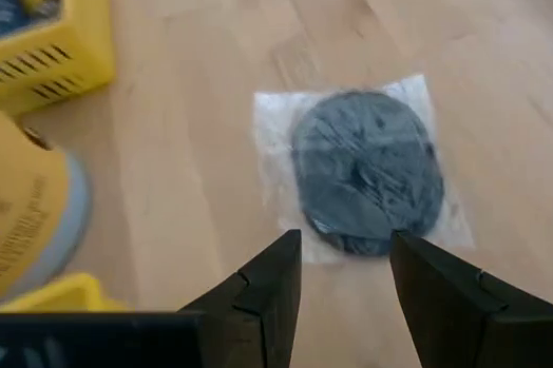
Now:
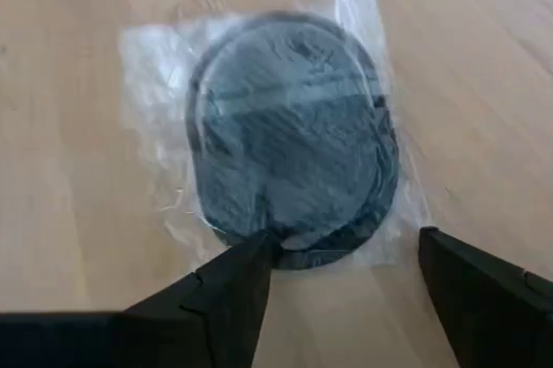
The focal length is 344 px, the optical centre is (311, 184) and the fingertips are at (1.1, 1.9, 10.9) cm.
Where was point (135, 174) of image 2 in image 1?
[253, 178]
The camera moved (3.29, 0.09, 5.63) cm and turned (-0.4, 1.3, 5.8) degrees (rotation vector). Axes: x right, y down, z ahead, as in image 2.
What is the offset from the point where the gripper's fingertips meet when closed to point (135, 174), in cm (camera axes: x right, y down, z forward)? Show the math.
In image 1: (253, 178)
Lens distortion: small
Without the rotation = (253, 178) rotated by (0.4, -1.3, -5.8) degrees = (245, 182)
Disparity in x = 245 - 135 = 110 px
Pixels from centre = 245 - 311 = -66 px
Depth = (focal length * move right - pixels from centre * move ahead) / disparity = (344 * 3.29 - (-66) * 5.63) / 110 = (1131.76 - (-371.58)) / 110 = 1503.34 / 110 = 13.7 cm
Right of the camera = (x - centre x) * depth / focal length = (135 - 311) * 13.7 / 344 = -7.0 cm
Down from the camera = (y - centre y) * depth / focal length = (174 - 184) * 13.7 / 344 = -0.4 cm
Offset = (right, down, depth) - fingertips = (-7.0, -0.4, 13.7) - (1.1, 1.9, 10.9) = (-8.1, -2.3, 2.8) cm
Is that point where the fingertips would close? no
